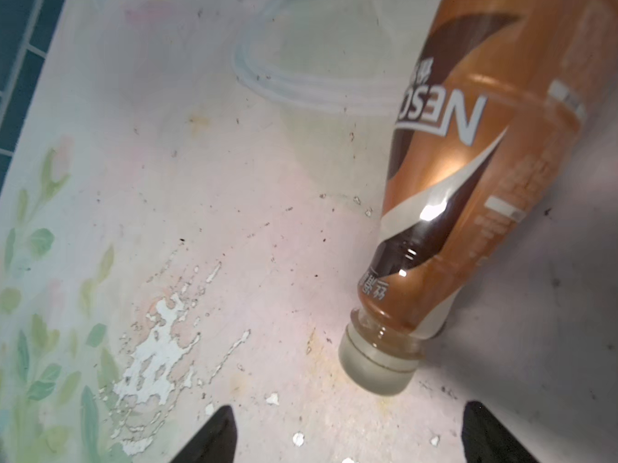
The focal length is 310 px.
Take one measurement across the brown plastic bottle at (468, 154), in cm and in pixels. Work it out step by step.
Real size: about 5.0 cm
Edges: (395, 125), (548, 186)
Apparent size = sqrt((548 - 395)^2 + (186 - 125)^2) = 165 px
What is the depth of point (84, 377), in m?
0.25
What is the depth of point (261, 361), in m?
0.18
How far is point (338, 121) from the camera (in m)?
0.17
